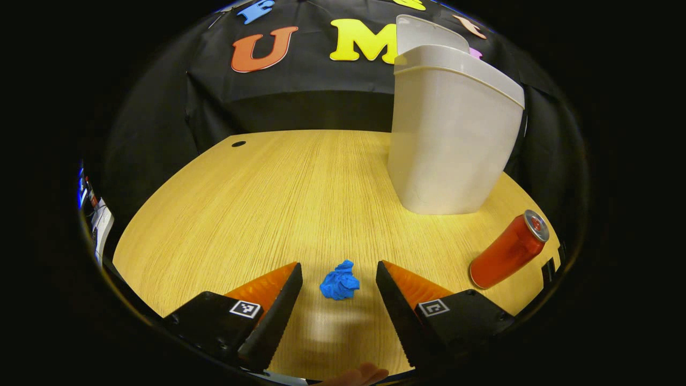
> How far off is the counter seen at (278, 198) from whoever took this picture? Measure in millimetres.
249 mm
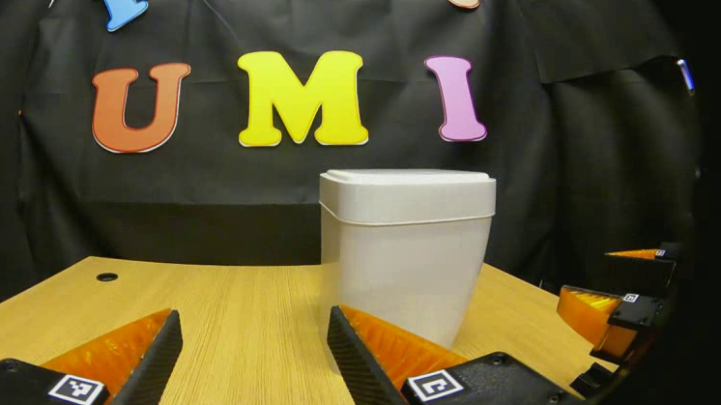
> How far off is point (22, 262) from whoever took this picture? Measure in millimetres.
424 mm
